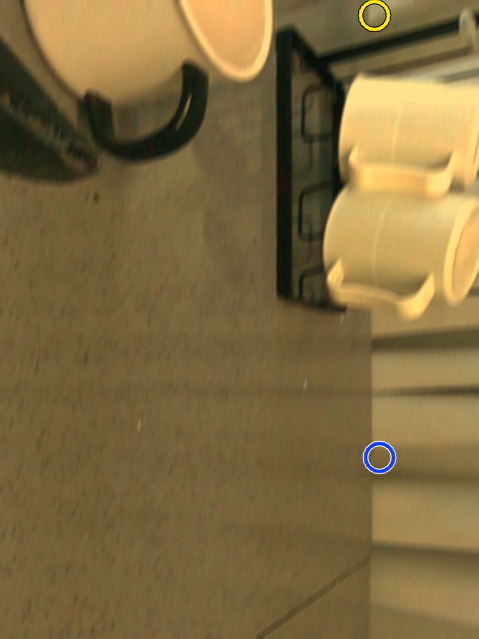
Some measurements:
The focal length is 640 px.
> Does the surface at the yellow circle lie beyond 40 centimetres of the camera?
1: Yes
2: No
1: Yes
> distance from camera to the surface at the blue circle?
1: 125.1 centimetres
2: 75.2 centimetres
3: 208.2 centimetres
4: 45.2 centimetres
2: 75.2 centimetres
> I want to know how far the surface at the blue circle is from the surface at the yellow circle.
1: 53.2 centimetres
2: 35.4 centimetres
1: 53.2 centimetres
